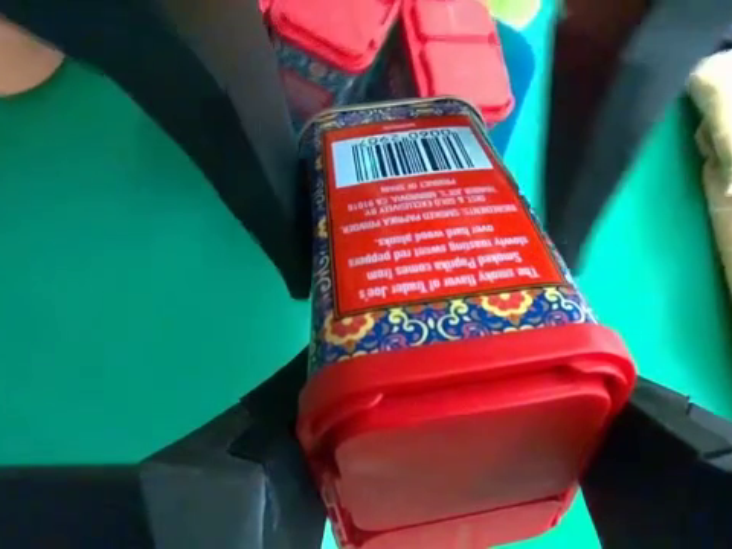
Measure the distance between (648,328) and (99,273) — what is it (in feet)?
1.11

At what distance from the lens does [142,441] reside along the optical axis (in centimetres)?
23.9

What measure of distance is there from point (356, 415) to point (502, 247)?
0.03 metres

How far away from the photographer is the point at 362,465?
0.222 feet

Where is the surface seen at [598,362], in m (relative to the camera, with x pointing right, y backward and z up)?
(0.031, -0.063, -0.012)

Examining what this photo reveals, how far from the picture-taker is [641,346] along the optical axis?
12.61 inches

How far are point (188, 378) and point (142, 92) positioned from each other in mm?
200

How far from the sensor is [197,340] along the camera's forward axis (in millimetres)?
255

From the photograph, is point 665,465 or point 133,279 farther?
point 133,279

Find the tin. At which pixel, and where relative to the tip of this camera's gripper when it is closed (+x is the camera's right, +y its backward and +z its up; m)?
(444, 290), offset (-0.007, 0.038, 0.017)

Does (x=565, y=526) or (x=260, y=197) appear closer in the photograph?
(x=260, y=197)

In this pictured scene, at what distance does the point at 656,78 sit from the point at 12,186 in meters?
0.28

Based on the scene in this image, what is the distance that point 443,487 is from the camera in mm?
76

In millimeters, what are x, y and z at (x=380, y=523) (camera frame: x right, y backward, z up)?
(3, -83, -42)

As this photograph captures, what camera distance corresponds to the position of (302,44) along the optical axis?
0.21 m

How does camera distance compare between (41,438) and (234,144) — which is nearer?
(234,144)

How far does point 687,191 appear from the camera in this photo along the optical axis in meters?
0.36

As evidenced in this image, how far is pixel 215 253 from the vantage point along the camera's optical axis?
0.875ft
